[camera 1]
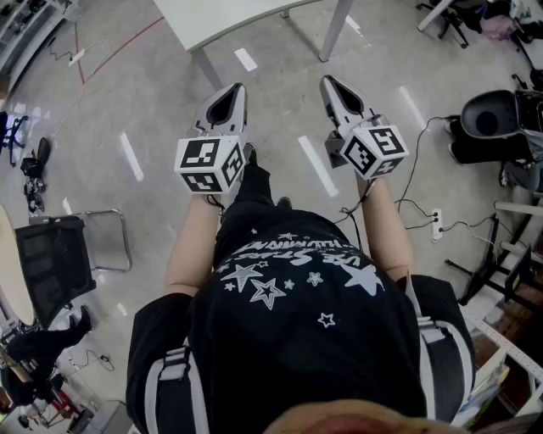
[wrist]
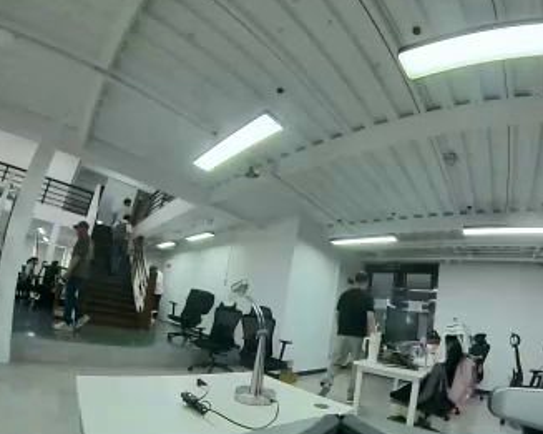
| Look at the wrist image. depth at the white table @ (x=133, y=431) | 1.4 ft |
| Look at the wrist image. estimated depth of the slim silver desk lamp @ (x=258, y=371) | 2.4 ft |
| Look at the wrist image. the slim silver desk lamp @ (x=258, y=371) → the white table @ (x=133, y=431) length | 1.4 ft |
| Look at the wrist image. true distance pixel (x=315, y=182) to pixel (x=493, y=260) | 11.5 ft |
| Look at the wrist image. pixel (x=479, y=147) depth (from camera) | 6.4 ft |
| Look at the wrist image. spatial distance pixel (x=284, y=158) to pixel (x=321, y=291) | 8.5 ft |
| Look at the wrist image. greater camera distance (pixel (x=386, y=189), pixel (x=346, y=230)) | pixel (x=346, y=230) |
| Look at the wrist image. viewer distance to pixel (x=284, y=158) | 9.9 ft |
